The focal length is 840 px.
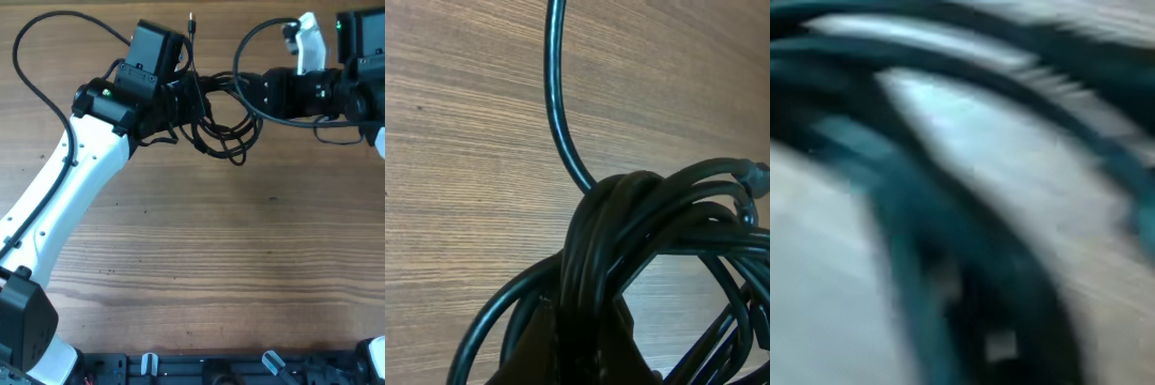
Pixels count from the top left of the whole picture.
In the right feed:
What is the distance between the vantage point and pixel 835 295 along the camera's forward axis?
0.37 metres

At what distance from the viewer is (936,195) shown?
0.401 ft

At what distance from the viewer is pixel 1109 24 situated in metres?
0.34

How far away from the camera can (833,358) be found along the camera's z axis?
1.192 ft

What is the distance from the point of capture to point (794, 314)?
375 mm

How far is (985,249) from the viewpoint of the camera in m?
0.12

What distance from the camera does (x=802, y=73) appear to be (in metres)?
0.14

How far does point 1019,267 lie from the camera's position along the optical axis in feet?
0.39

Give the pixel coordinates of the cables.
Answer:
(835, 73)

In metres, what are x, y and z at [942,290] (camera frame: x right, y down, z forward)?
(-0.003, 0.014, 0.120)
